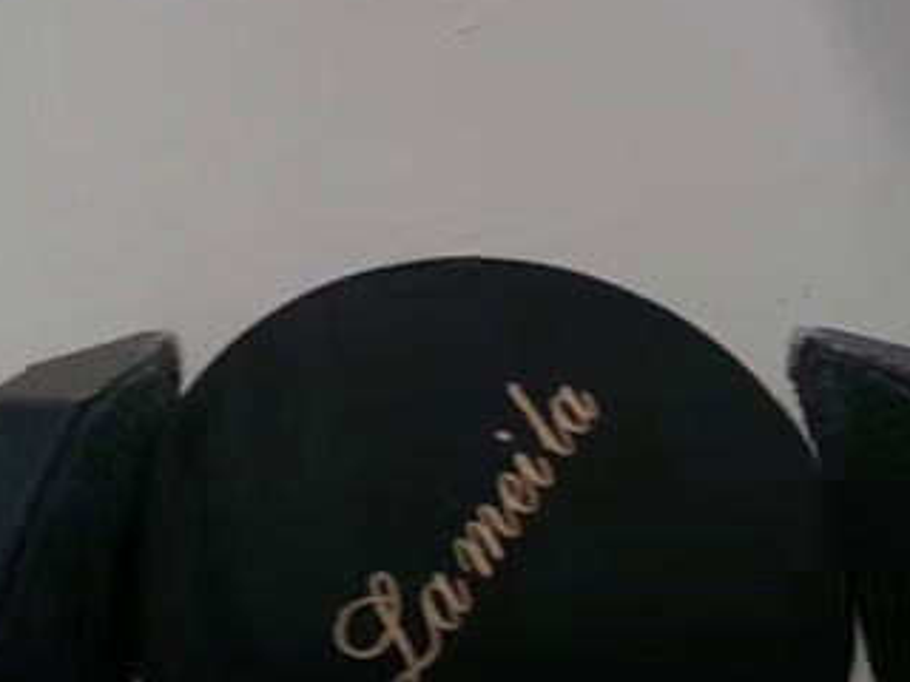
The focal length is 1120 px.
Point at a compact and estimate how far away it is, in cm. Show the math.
Location: (499, 615)
Edges: (145, 598), (842, 589)
Apparent size = sqrt((842 - 145)^2 + (598 - 589)^2) = 697 px
Physical size ≈ 4.7 cm
Distance from the camera = focal length * physical size / apparent size = 1120 * 4.7 / 697 = 7.6 cm
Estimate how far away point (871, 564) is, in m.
0.081
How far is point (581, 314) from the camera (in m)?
0.088
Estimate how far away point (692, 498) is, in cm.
7.8
